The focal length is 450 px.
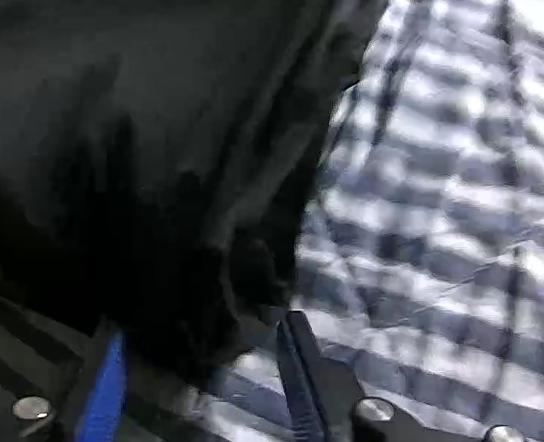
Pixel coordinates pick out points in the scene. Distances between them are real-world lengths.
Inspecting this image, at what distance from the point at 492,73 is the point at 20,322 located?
234mm

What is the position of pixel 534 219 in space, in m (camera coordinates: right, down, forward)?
(0.097, 0.000, 0.145)

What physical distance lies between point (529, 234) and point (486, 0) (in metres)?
0.132

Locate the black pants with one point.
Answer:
[112,109]

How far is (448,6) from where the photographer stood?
0.200m

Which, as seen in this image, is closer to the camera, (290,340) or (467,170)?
(290,340)

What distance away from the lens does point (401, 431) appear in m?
0.073

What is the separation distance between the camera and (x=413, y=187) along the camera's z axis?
16.0 cm

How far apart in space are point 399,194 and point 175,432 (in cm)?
11.3

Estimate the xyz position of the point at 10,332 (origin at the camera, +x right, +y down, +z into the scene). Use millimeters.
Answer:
(-112, 50, 168)

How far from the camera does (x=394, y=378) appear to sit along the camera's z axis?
0.432ft

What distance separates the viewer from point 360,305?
0.144 metres

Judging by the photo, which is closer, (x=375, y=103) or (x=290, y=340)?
(x=290, y=340)

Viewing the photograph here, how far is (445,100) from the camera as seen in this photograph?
0.175 metres

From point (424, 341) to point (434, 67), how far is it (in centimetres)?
11.8

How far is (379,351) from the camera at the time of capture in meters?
0.136

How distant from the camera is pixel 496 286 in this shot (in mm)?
139
